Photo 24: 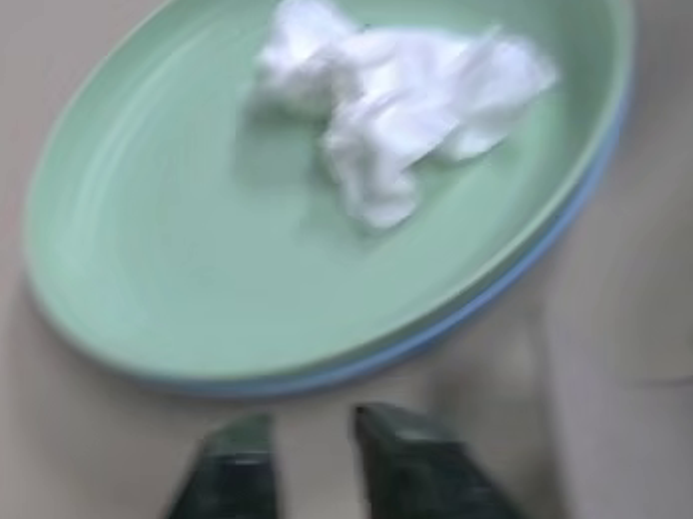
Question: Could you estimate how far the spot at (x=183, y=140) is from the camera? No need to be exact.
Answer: 29 cm.

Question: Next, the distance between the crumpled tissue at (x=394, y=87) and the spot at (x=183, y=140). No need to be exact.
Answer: approx 8 cm

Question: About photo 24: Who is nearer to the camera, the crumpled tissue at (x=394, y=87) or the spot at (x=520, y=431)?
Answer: It's the spot at (x=520, y=431).

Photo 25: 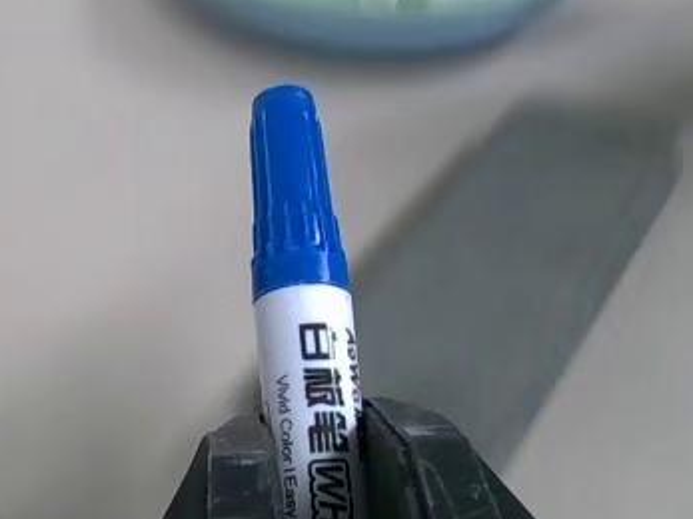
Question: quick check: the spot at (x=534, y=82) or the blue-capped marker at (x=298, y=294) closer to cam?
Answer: The nearer one is the blue-capped marker at (x=298, y=294).

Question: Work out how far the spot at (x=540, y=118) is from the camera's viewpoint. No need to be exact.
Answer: 31 cm from the camera.

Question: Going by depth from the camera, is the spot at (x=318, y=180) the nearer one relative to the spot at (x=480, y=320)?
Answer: yes

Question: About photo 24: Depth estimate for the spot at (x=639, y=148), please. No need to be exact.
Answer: Roughly 22 cm from the viewpoint.

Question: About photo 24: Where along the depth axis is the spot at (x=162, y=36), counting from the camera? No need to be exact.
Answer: The depth is 31 cm.

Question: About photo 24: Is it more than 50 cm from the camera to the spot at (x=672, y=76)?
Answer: no

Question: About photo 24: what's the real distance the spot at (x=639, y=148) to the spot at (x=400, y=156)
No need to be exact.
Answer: 6 cm or so.

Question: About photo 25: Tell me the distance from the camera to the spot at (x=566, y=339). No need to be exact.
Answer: The camera is 23 cm from the spot at (x=566, y=339).

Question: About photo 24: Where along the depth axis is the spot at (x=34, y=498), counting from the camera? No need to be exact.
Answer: It's about 22 cm away.

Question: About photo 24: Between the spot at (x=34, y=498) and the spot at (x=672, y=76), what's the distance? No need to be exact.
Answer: Roughly 21 cm.

